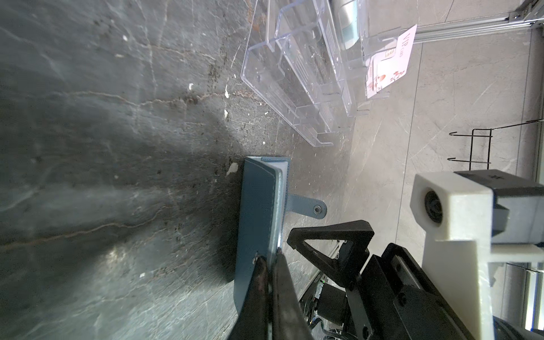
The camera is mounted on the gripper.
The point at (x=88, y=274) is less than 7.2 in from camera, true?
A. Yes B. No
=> A
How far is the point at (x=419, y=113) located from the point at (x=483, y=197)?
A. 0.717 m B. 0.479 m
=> A
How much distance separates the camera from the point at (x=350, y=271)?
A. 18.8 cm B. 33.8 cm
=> A
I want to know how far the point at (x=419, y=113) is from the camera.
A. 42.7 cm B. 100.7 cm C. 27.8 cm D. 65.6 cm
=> D
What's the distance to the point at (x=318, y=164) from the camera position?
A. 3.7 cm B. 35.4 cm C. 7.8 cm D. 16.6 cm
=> B
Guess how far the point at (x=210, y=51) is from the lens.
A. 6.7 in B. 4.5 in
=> B
